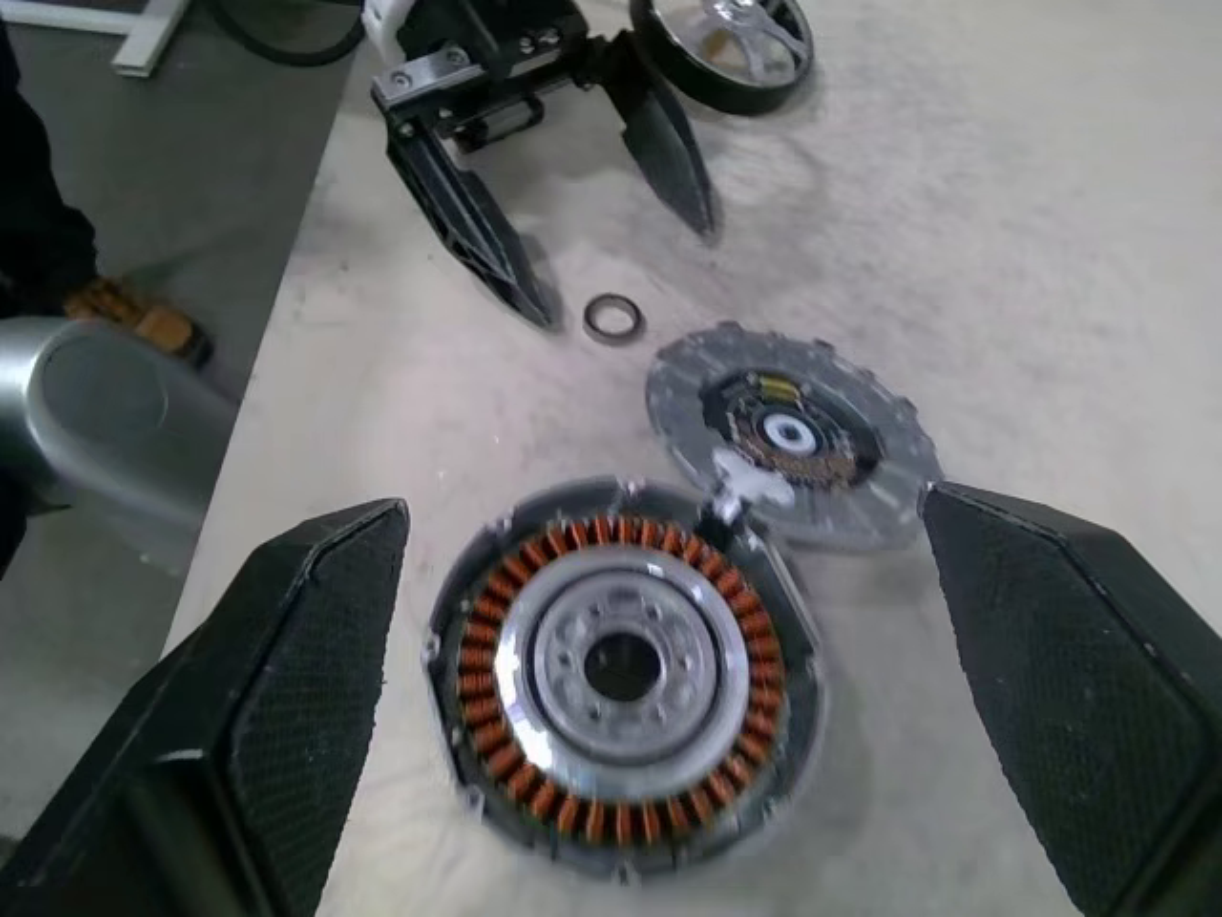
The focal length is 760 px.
check: width of the housing < 20cm? (Y/N) -> Y.
How long would a straight line from the housing to the lid be? No need to be exact. -> Roughly 9cm.
